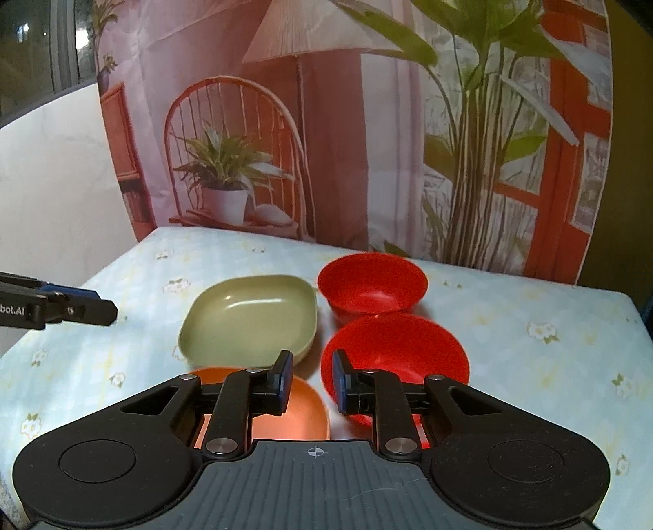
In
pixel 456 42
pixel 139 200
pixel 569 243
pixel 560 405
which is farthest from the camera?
pixel 139 200

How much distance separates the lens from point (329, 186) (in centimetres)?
53.3

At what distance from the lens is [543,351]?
264mm

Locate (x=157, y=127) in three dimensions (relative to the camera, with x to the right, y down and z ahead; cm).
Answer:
(-39.7, -40.5, 63.2)

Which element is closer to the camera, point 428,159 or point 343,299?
point 343,299

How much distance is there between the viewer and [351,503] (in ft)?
0.137

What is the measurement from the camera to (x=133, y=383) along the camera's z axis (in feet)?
0.946

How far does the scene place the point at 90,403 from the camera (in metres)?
0.262

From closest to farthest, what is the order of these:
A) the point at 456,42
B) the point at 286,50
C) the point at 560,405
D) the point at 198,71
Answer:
the point at 560,405, the point at 456,42, the point at 286,50, the point at 198,71

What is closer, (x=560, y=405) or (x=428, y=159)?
(x=560, y=405)

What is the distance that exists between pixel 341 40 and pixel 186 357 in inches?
19.18

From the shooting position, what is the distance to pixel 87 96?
2.345ft

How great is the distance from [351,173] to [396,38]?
0.245 metres

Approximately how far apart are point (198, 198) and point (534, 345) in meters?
0.743

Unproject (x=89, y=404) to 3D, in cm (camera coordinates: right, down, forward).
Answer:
(-25.5, 13.6, 26.1)

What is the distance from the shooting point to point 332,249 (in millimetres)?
507

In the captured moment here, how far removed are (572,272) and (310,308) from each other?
0.432 meters

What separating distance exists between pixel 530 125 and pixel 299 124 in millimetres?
377

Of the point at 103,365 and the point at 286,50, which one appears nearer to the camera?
the point at 103,365

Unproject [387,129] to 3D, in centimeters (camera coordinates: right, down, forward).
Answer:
(11.5, -24.3, 42.1)

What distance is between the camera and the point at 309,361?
0.304 meters

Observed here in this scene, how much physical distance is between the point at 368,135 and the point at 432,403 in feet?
1.502

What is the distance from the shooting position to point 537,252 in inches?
15.23
